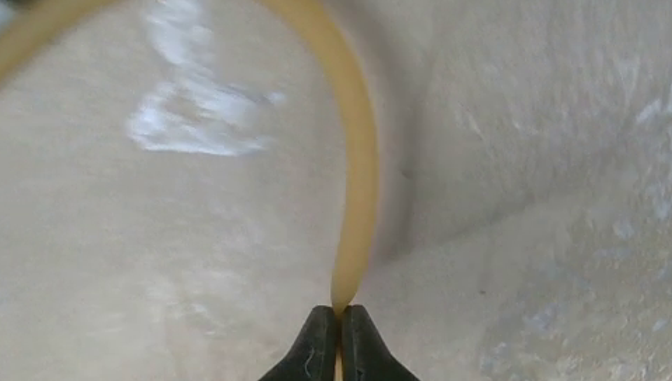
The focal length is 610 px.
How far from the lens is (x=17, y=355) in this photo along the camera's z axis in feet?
0.582

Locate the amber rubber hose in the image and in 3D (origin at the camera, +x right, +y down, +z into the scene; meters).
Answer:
(359, 122), at (0.005, -0.015, 0.142)

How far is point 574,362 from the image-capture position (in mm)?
172

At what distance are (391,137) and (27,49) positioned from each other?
0.084m

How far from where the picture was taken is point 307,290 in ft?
0.540

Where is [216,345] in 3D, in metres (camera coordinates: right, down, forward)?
(-0.035, 0.045, 0.174)

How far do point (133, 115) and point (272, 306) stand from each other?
0.202 ft

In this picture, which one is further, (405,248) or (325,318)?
(405,248)

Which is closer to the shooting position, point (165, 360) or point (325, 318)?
point (325, 318)

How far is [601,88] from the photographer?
5.47 inches

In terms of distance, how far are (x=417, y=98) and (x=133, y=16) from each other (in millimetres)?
65

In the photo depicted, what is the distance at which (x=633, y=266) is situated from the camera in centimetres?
15.8

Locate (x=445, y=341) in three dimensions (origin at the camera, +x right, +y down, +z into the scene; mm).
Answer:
(31, 43, 170)

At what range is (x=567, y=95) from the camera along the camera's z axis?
0.140 meters

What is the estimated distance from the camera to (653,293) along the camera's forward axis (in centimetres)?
16.1

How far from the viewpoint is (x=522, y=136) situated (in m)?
0.144
